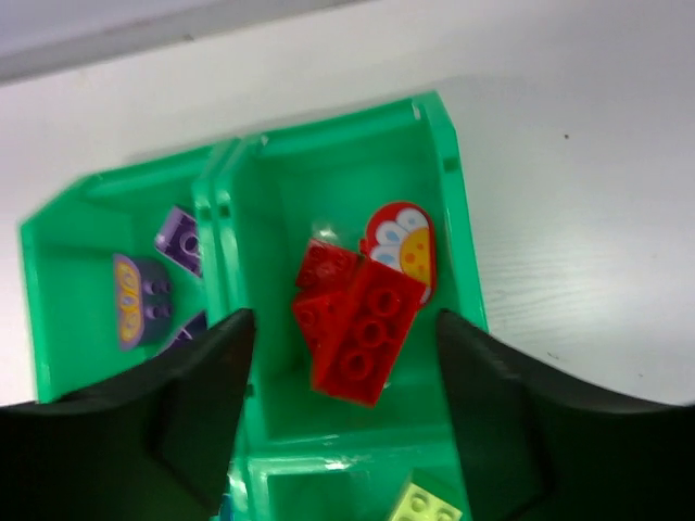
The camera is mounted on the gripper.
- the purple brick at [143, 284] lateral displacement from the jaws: Left: 12.8 centimetres.
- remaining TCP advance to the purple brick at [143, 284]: 8.3 centimetres.
